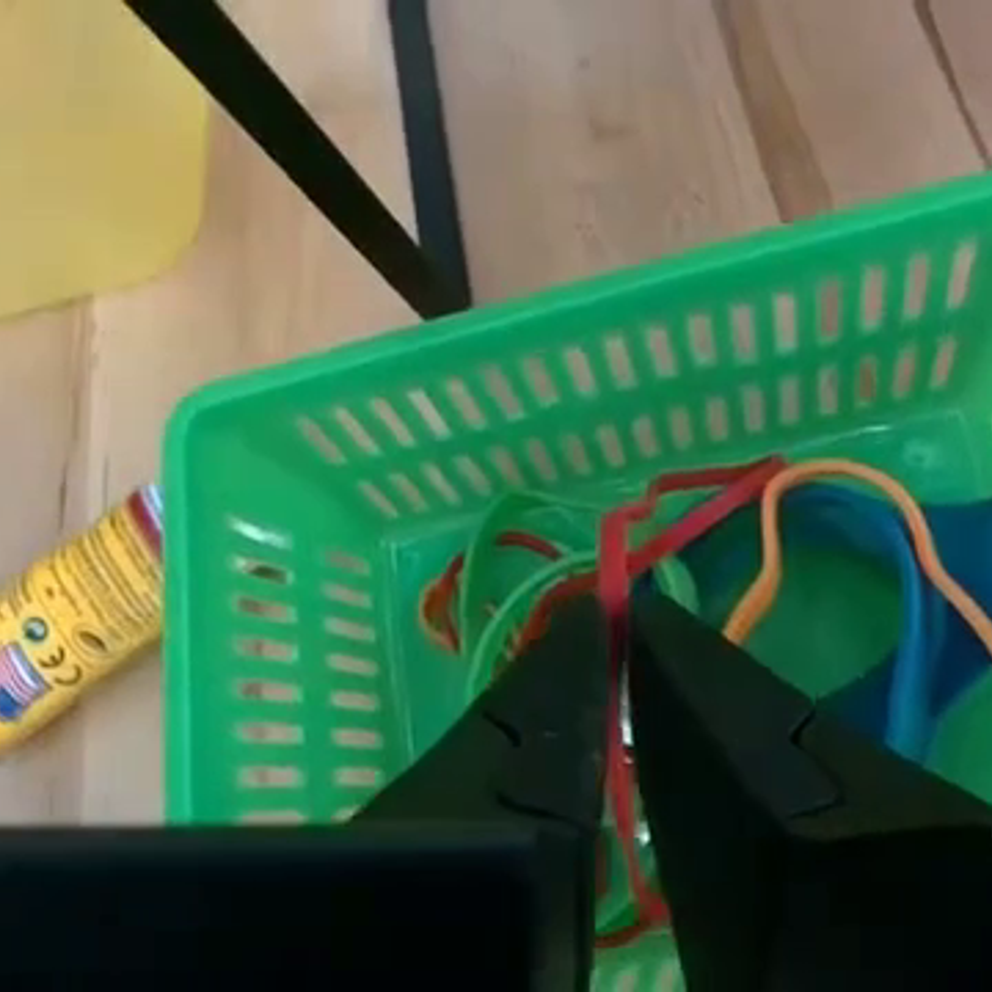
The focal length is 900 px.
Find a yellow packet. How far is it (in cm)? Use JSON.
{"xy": [70, 621], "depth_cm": 18.8}
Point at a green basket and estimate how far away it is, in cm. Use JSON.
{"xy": [946, 334], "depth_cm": 15.6}
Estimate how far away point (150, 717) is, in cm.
19.9
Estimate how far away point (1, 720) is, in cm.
19.1
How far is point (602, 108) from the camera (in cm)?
22.1
